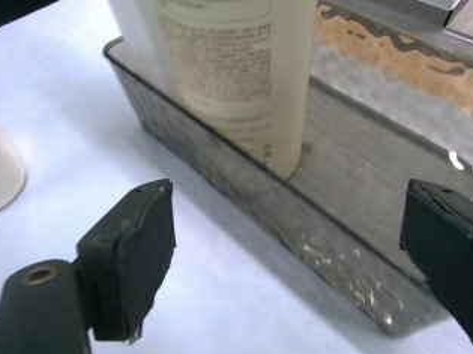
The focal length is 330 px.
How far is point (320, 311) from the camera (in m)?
0.196
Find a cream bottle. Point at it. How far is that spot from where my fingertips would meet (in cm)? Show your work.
Where the fingertips would meet: pixel (285, 198), depth ~ 11.2 cm
Cream bottle: pixel (239, 41), depth ~ 13.6 cm
Ahead = object depth - fingertip depth = 13.6 - 11.2 = 2.4 cm
Right of the fingertips ~ -1.7 cm
Down from the fingertips ~ -6.4 cm
Straight-line distance = sqrt(ahead**2 + right**2 + down**2) = sqrt(2.4**2 + (-1.7)**2 + (-6.4)**2) = 7.0 cm
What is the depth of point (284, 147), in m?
0.209
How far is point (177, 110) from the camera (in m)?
0.192
